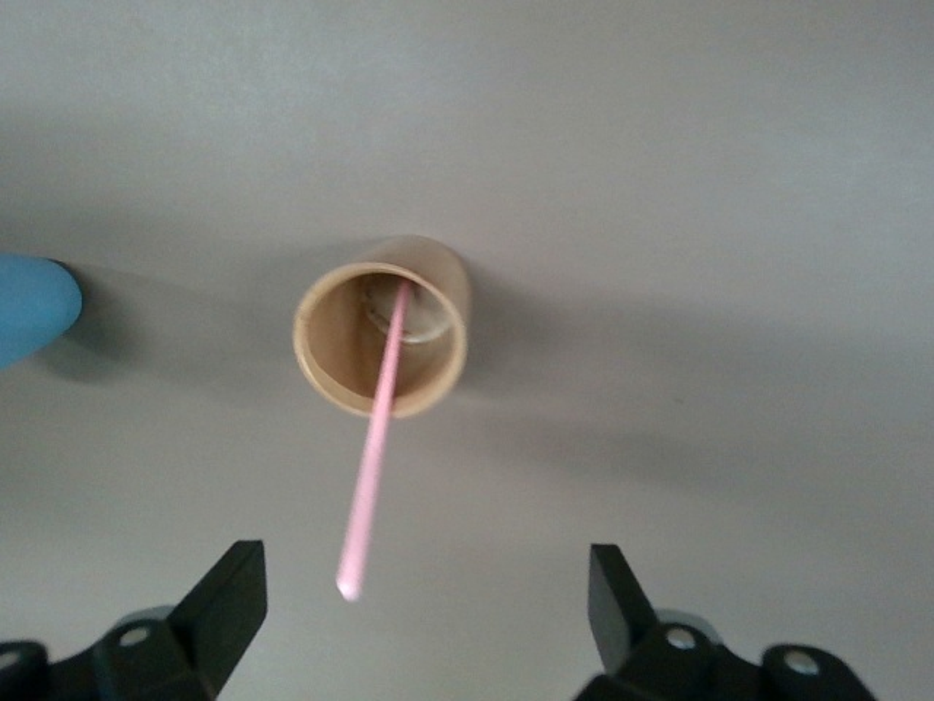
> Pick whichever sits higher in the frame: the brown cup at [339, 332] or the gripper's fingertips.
The brown cup at [339, 332]
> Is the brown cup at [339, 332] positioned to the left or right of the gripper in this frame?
Left
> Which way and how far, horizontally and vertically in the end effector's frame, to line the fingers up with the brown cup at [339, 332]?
64 mm to the left, 52 mm up
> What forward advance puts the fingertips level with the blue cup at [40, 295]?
208 mm
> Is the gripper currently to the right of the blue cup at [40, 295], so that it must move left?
Yes
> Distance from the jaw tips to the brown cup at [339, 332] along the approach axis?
172 mm
